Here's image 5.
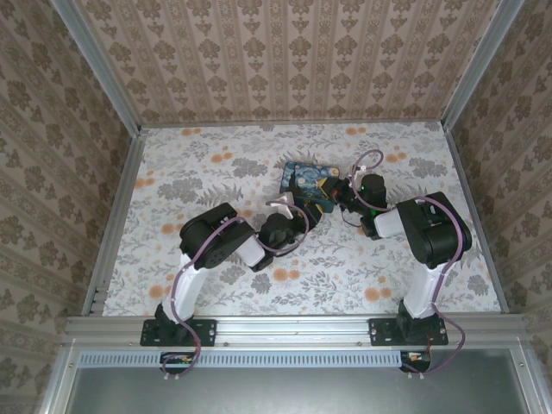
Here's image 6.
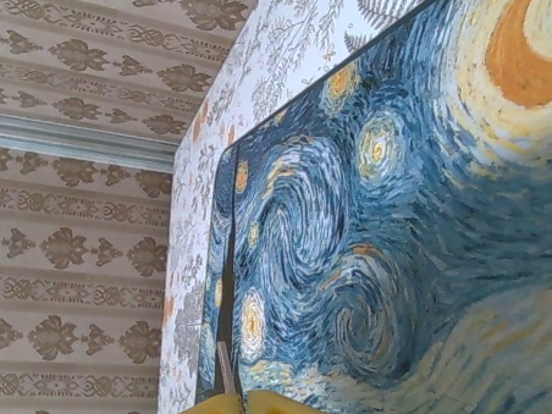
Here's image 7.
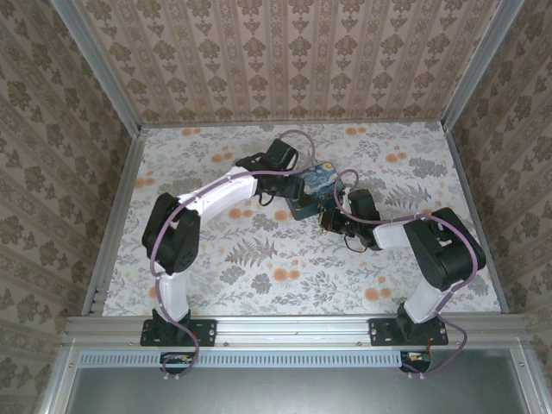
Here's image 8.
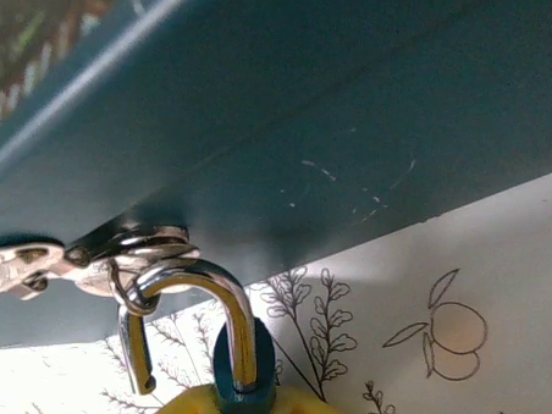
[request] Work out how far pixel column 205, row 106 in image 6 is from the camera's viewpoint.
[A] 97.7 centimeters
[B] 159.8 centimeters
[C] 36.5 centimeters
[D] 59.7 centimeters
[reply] [D] 59.7 centimeters
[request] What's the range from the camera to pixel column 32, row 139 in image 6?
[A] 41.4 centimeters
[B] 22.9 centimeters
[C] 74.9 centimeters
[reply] [C] 74.9 centimeters
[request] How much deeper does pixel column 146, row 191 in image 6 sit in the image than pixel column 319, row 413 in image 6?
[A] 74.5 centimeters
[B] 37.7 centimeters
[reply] [A] 74.5 centimeters
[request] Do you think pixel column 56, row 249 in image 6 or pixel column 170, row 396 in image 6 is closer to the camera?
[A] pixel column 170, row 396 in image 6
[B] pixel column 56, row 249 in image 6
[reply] [A] pixel column 170, row 396 in image 6
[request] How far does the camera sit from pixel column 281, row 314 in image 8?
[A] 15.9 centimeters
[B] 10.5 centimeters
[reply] [B] 10.5 centimeters
